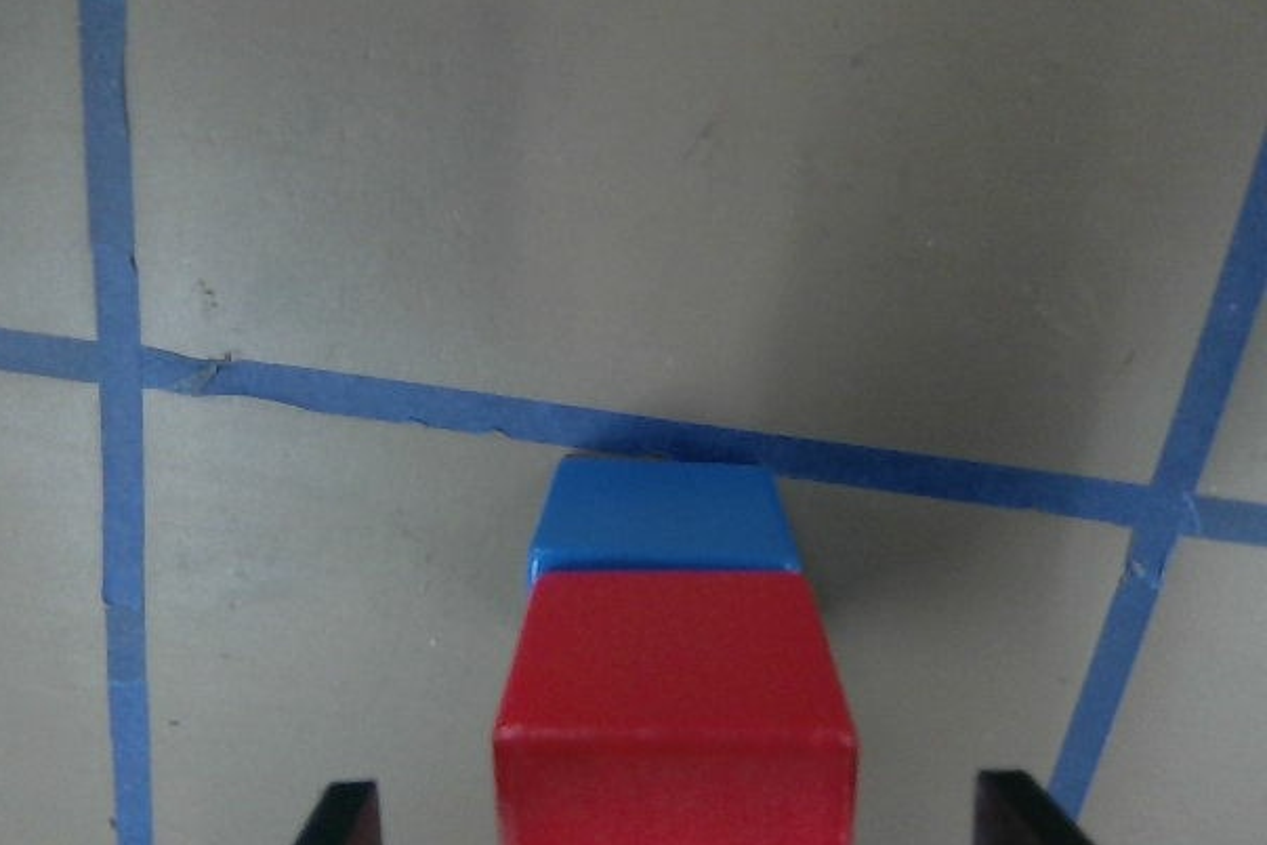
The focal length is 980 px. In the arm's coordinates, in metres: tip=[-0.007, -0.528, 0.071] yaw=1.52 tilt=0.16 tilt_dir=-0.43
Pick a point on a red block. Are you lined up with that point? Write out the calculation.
Red block: at (675, 738)
Going straight down, the gripper lands at: (670, 797)
Error right in the image ≈ 0.000 m
Error up in the image ≈ 0.025 m
Image right, in the arm's axes = (cos(yaw), sin(yaw)) = (cos(1.52), sin(1.52)) = (0.051, 0.999)
Image up, in the arm's axes = (-sin(yaw), cos(yaw)) = (-0.999, 0.051)
Move = error right · image right + error up · image up = 0.000 · (0.051, 0.999) + 0.025 · (-0.999, 0.051) = (-0.025, 0.001) m
Goal = tip + move = (-0.007, -0.528) + (-0.025, 0.001) = (-0.032, -0.527) m
Length of the move = √((-0.025)² + 0.001²) = 0.025 m
Lined up (within 0.02 m)? 0.025 ≥ 0.02, so no
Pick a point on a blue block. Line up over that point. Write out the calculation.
Blue block: at (616, 513)
Going straight down, the gripper lands at: (670, 797)
Error right in the image ≈ -0.011 m
Error up in the image ≈ 0.035 m
Image right, in the arm's axes = (cos(yaw), sin(yaw)) = (cos(1.52), sin(1.52)) = (0.051, 0.999)
Image up, in the arm's axes = (-sin(yaw), cos(yaw)) = (-0.999, 0.051)
Move = error right · image right + error up · image up = -0.011 · (0.051, 0.999) + 0.035 · (-0.999, 0.051) = (-0.036, -0.009) m
Goal = tip + move = (-0.007, -0.528) + (-0.036, -0.009) = (-0.043, -0.537) m
Length of the move = √((-0.036)² + (-0.009)²) = 0.037 m
Already lined up (within 0.02 m)? 0.037 ≥ 0.02, so no
